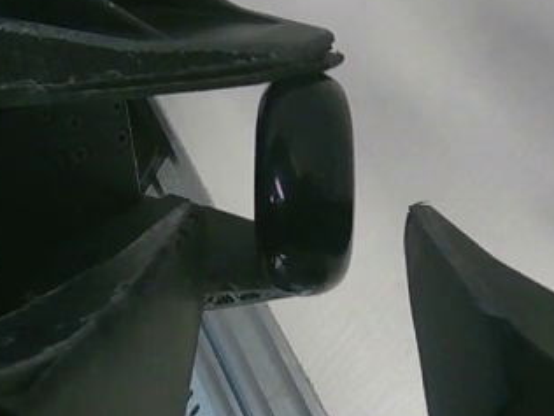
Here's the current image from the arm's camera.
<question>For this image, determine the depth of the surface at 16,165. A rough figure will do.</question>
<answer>7 inches</answer>
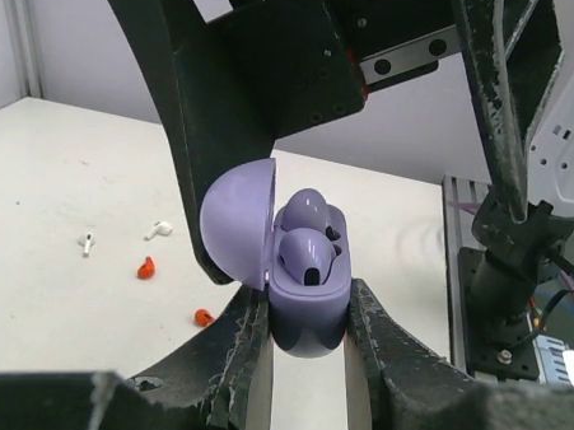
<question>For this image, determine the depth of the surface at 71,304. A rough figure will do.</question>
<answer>19 inches</answer>
